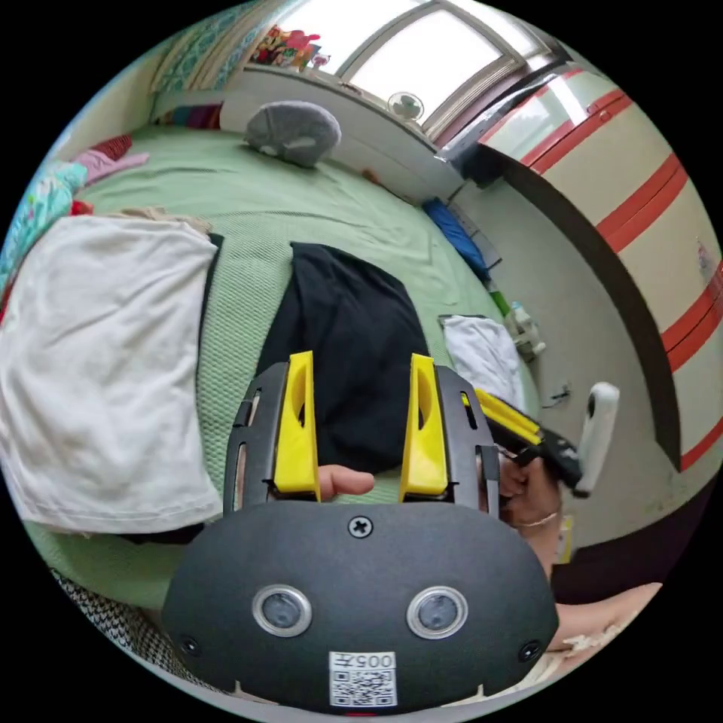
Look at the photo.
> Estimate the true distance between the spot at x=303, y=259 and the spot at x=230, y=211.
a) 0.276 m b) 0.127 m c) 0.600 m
a)
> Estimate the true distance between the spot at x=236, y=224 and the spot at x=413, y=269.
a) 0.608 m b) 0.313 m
a)
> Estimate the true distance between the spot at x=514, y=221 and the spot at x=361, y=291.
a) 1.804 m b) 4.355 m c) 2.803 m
a)
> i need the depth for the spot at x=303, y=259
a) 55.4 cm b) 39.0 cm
b)
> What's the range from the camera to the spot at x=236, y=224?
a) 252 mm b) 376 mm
b)
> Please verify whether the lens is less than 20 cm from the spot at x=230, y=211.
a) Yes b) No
b)
